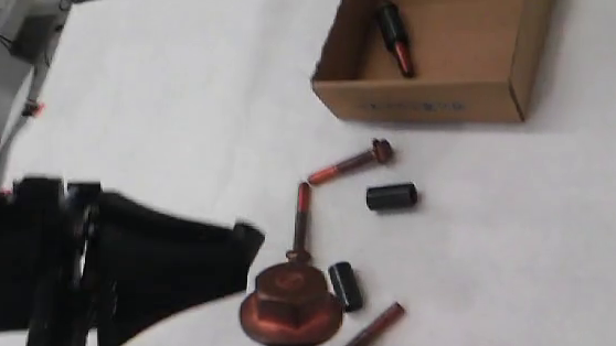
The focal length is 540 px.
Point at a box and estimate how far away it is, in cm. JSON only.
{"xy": [426, 98], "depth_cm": 35.4}
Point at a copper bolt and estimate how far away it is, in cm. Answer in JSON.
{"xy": [291, 307], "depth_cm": 9.0}
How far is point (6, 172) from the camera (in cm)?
70.4
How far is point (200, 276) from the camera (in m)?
0.241
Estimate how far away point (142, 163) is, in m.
0.550
